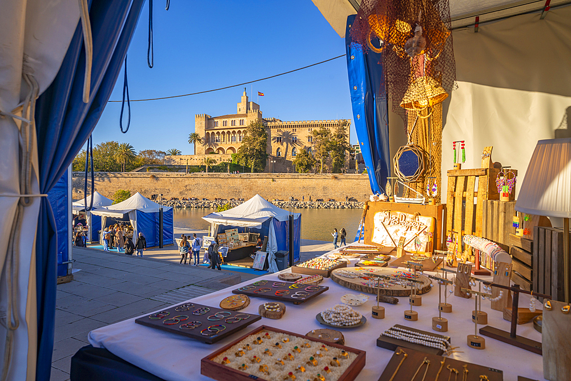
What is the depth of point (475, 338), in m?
1.465
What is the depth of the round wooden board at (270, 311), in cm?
178.9
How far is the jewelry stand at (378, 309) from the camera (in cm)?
181.0
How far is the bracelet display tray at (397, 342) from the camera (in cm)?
142.9
